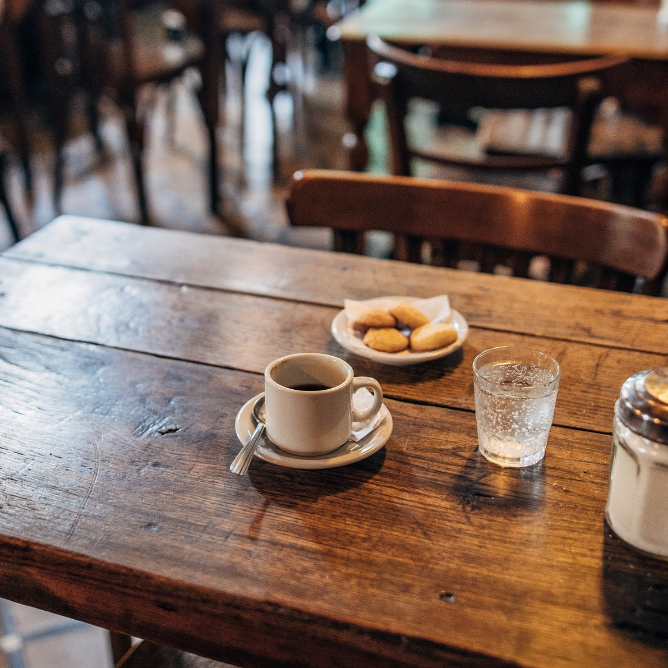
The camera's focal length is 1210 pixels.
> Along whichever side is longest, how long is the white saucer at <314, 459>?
roughly 4.5 inches
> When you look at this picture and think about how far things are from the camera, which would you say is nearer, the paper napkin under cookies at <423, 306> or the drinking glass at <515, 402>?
the drinking glass
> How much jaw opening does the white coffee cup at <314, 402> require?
roughly 3.6 inches
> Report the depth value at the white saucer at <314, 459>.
roughly 37.0 inches
